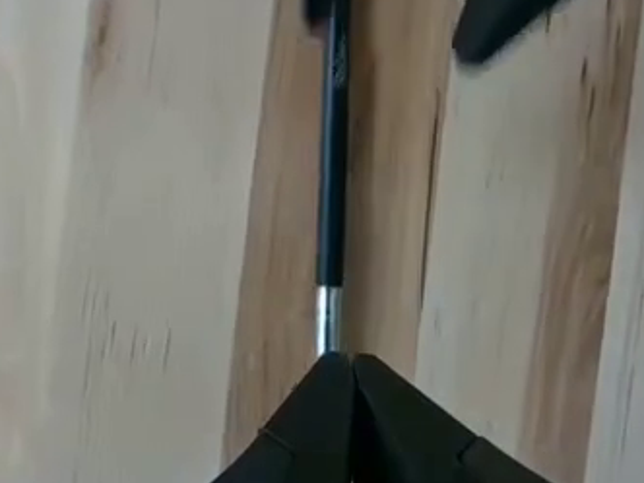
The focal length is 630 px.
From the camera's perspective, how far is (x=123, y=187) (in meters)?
0.148

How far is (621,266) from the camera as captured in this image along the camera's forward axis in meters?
0.150

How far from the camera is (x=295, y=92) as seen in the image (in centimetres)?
15.1

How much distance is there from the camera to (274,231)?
14.8cm

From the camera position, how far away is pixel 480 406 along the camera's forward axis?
14.6 centimetres

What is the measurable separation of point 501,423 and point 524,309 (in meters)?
0.027

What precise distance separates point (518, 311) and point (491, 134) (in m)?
0.042

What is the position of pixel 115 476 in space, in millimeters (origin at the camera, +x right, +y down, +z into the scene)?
(-49, 55, 143)

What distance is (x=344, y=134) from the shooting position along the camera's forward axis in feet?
0.492

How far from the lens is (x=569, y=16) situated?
15.3cm

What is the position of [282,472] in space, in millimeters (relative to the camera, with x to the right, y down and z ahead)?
(-4, 24, 63)

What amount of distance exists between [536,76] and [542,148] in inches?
0.67

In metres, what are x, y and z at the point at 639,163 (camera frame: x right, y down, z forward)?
(0.075, -0.018, 0.151)

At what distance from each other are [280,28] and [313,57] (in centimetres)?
1.0

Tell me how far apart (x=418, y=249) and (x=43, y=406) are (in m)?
0.096

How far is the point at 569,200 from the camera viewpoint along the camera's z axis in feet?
0.493

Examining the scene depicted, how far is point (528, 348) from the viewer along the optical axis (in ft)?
0.484

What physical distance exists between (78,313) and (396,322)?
0.075m
